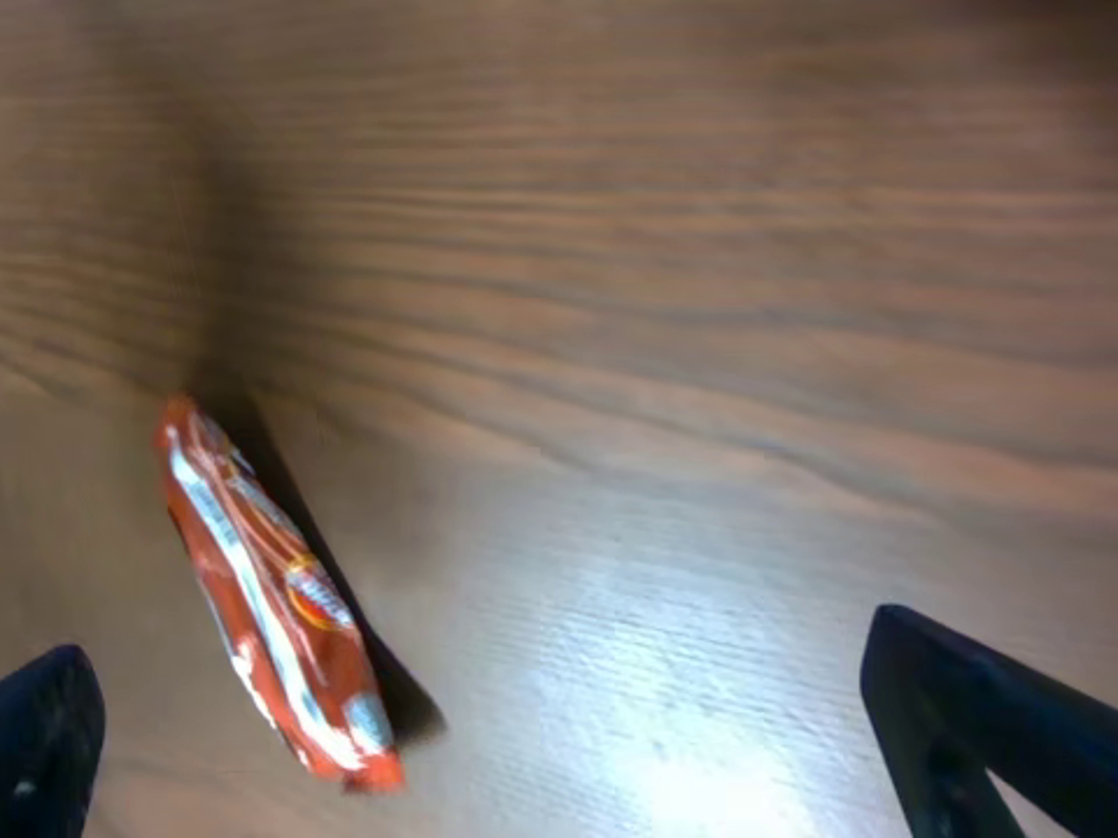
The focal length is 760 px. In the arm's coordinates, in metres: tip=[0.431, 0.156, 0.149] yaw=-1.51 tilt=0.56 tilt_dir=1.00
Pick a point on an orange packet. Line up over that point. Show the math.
Orange packet: pixel (287, 625)
Going straight down, the gripper lands at: (692, 479)
Error right in the image ≈ -0.143 m
Error up in the image ≈ -0.065 m
Image right, in the arm's axes = (cos(yaw), sin(yaw)) = (cos(-1.51), sin(-1.51)) = (0.061, -0.998)
Image up, in the arm's axes = (-sin(yaw), cos(yaw)) = (0.998, 0.061)
Move = error right · image right + error up · image up = -0.143 · (0.061, -0.998) + (-0.065) · (0.998, 0.061) = (-0.074, 0.139) m
Target = tip + move = (0.431, 0.156) + (-0.074, 0.139) = (0.357, 0.295) m
Distance to move = √((-0.074)² + 0.139²) = 0.157 m
Lined up before the move (within 0.02 m)? 0.157 ≥ 0.02, so no
